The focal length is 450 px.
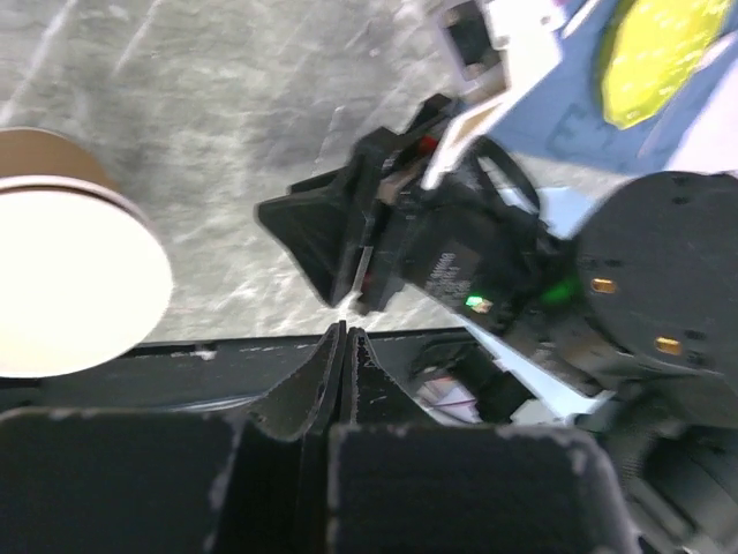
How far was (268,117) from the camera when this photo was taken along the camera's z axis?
29.6cm

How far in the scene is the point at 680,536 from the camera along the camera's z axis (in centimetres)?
16.8

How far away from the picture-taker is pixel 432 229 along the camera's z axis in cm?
20.0

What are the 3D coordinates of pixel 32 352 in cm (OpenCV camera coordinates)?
(-13.9, 3.0, 18.5)

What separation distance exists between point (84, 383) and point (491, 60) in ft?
1.136

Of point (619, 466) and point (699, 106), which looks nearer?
point (619, 466)

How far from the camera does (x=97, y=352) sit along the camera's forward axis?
201 mm

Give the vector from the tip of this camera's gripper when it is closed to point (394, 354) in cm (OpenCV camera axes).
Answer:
(4.0, 7.6, 41.5)

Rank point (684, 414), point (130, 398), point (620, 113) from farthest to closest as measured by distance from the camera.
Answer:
point (620, 113), point (130, 398), point (684, 414)

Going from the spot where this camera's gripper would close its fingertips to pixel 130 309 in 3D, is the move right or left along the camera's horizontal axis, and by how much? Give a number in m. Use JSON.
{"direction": "left", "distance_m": 0.098}

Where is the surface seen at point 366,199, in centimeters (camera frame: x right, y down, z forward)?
(-0.1, -3.4, 19.1)

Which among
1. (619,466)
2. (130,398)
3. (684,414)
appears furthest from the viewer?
(130,398)

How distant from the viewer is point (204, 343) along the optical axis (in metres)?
0.382

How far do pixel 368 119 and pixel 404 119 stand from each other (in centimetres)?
3.5

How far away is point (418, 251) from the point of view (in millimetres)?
205

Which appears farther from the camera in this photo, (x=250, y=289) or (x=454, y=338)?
(x=454, y=338)

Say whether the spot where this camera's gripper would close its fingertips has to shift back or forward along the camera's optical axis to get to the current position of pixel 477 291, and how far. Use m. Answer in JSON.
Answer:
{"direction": "forward", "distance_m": 0.052}

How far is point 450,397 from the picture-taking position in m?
0.722

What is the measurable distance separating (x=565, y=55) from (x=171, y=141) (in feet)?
1.183

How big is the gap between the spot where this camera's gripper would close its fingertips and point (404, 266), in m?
0.071

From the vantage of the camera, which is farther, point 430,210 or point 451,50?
point 430,210

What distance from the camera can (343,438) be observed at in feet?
0.112

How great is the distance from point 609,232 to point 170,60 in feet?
0.778

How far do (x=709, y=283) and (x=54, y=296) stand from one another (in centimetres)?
22.2

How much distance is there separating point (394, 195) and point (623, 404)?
0.411 ft

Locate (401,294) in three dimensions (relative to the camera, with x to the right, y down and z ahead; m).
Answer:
(0.038, 0.017, 0.501)

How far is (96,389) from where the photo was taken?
13.46 inches
